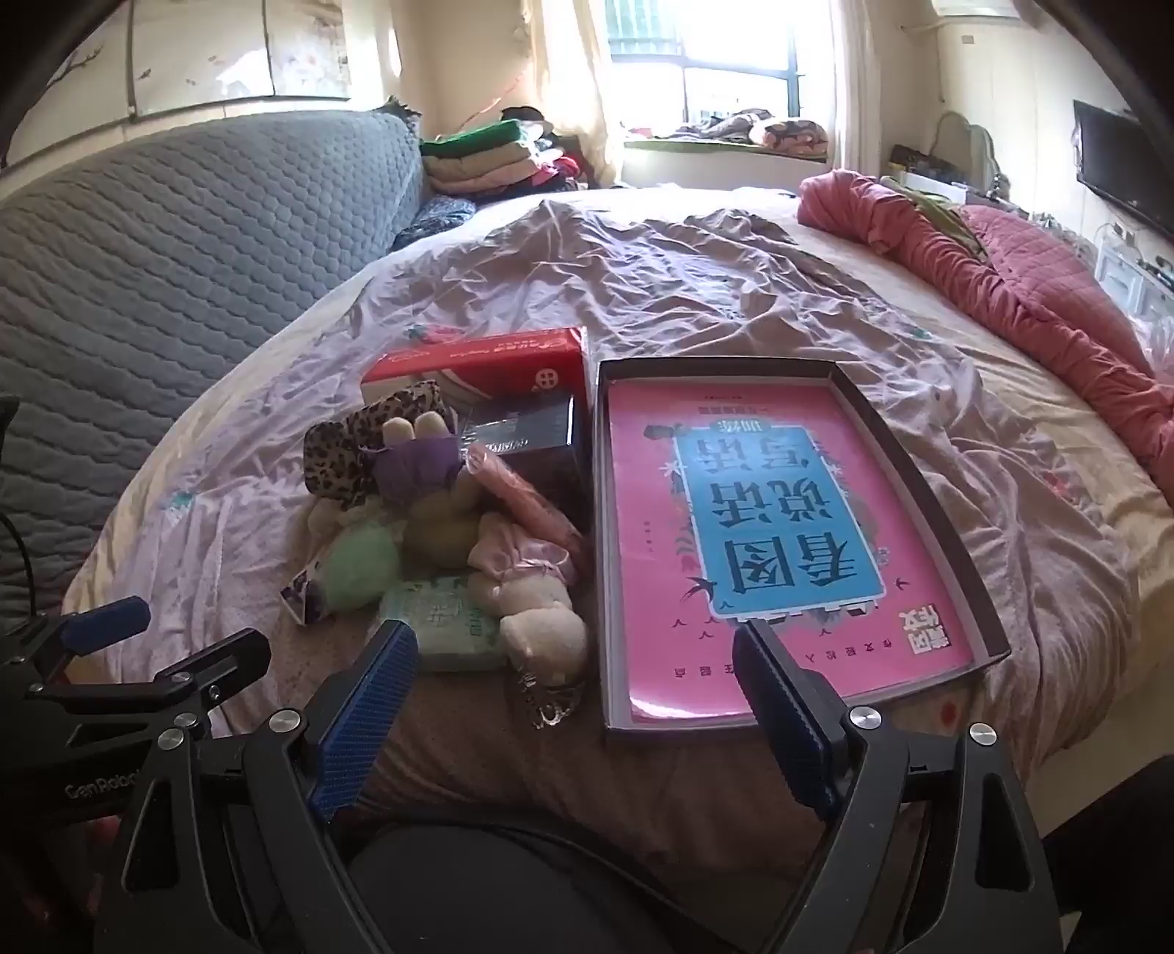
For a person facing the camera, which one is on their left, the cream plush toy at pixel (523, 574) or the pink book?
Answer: The pink book
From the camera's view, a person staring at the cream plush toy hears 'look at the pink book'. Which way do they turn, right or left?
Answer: Right
